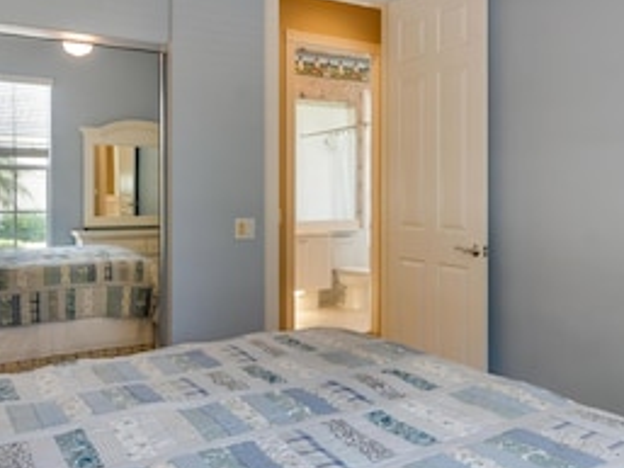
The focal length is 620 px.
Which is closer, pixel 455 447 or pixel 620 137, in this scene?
pixel 455 447

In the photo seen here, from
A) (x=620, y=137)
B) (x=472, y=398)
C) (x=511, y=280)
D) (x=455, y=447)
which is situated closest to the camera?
(x=455, y=447)

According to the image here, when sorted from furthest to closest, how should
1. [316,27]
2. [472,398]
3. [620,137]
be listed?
[316,27], [620,137], [472,398]

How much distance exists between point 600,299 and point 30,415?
2177mm

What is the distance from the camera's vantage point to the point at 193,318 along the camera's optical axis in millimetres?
3124

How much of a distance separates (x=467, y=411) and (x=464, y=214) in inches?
69.8

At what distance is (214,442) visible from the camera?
130 cm

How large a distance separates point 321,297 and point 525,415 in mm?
4995

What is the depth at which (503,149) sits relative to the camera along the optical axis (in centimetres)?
302

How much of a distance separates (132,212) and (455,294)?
1.66 metres

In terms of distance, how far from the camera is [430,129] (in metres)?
3.29

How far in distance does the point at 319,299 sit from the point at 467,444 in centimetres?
513

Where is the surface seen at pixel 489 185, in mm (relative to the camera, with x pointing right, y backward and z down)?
(905, -3078, -251)

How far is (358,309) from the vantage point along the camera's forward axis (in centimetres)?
614

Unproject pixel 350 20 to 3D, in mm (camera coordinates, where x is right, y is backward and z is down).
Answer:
(296, -4388, -1546)

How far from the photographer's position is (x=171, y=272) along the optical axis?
307 cm

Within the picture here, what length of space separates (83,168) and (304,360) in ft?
5.44

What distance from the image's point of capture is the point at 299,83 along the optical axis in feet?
18.5

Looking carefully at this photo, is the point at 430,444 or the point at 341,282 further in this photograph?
the point at 341,282

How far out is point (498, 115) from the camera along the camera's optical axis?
3.04 m

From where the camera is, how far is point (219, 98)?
3.15 meters

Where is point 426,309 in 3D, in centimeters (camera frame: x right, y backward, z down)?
(63, -336, 40)

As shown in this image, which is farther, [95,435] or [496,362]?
[496,362]
